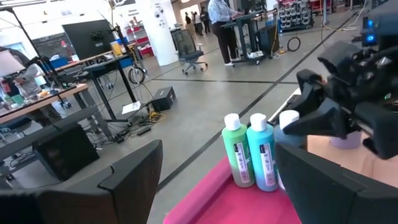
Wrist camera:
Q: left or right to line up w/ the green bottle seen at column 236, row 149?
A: Right
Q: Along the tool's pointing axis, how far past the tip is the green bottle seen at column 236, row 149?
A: 24.4cm
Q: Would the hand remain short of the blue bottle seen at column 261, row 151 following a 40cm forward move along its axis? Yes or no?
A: No
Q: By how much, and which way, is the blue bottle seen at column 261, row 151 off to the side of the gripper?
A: 9.7cm right
